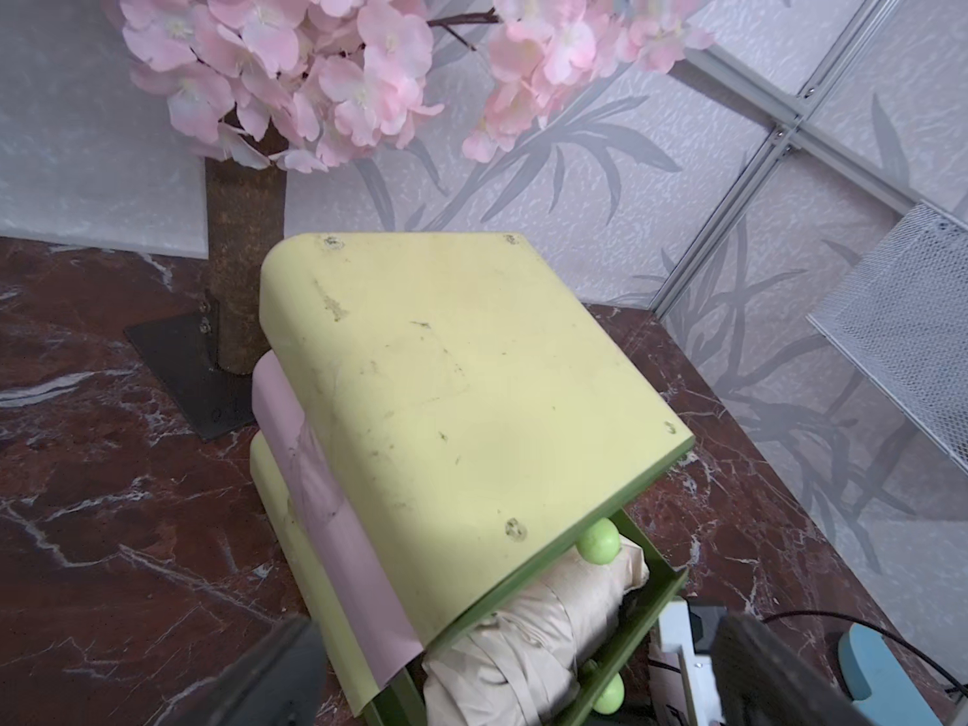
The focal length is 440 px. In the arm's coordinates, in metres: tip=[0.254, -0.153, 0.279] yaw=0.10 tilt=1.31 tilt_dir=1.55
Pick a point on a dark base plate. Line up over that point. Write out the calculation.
Dark base plate: pixel (208, 393)
Where the gripper would land: below the picture
Gap right in the picture ≈ -0.185 m
Gap up in the picture ≈ 0.256 m
Picture right, in the arm's axes = (cos(yaw), sin(yaw)) = (cos(0.10), sin(0.10)) = (0.995, 0.100)
Picture up, in the arm's axes = (-sin(yaw), cos(yaw)) = (-0.100, 0.995)
Move = gap right * picture right + gap up * picture up = -0.185 * (0.995, 0.100) + 0.256 * (-0.100, 0.995) = (-0.210, 0.236) m
Goal = tip + move = (0.254, -0.153) + (-0.210, 0.236) = (0.044, 0.083) m
Distance to move = sqrt((-0.210)^2 + 0.236^2) = 0.316 m
Lined up before moving (within 0.02 m)? 0.316 >= 0.02, so no
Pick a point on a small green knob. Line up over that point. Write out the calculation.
Small green knob: pixel (600, 548)
Where the gripper would land: below the picture
Gap right in the picture ≈ 0.089 m
Gap up in the picture ≈ 0.083 m
Picture right, in the arm's axes = (cos(yaw), sin(yaw)) = (cos(0.10), sin(0.10)) = (0.995, 0.100)
Picture up, in the arm's axes = (-sin(yaw), cos(yaw)) = (-0.100, 0.995)
Move = gap right * picture right + gap up * picture up = 0.089 * (0.995, 0.100) + 0.083 * (-0.100, 0.995) = (0.080, 0.091) m
Goal = tip + move = (0.254, -0.153) + (0.080, 0.091) = (0.334, -0.062) m
Distance to move = sqrt(0.080^2 + 0.091^2) = 0.121 m
Lined up before moving (within 0.02 m)? 0.121 >= 0.02, so no
